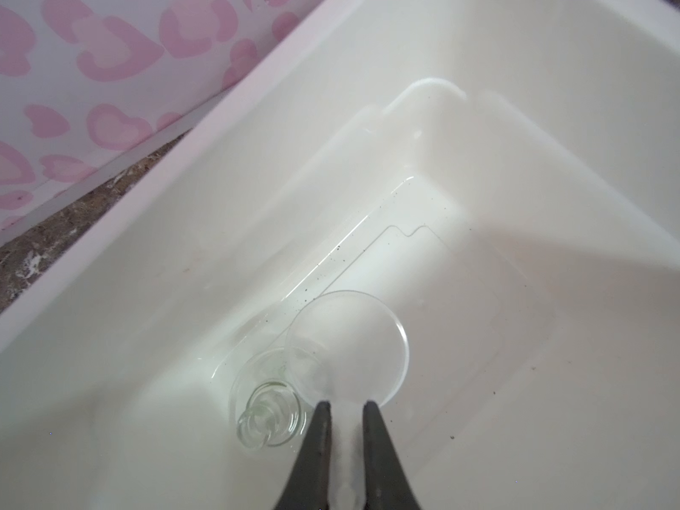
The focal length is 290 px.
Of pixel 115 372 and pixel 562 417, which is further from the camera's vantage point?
pixel 562 417

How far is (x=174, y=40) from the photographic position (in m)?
0.28

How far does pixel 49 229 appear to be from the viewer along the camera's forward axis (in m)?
0.33

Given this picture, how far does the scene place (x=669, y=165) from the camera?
111 mm

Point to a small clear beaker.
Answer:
(348, 349)

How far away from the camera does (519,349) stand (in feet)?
0.77

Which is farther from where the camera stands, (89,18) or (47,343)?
(89,18)

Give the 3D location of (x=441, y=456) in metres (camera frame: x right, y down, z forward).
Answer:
(0.084, 0.154, 0.233)

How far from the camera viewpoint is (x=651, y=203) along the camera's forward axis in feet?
0.41

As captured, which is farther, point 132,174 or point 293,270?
point 132,174

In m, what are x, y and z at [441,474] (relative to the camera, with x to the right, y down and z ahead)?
(0.083, 0.167, 0.231)

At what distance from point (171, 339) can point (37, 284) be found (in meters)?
0.09

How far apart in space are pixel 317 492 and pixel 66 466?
17.8 centimetres

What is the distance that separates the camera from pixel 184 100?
13.09 inches

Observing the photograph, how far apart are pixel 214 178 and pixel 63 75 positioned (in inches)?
10.60

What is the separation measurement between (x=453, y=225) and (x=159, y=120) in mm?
348

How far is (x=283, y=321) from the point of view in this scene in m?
0.27

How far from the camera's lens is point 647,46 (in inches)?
3.72
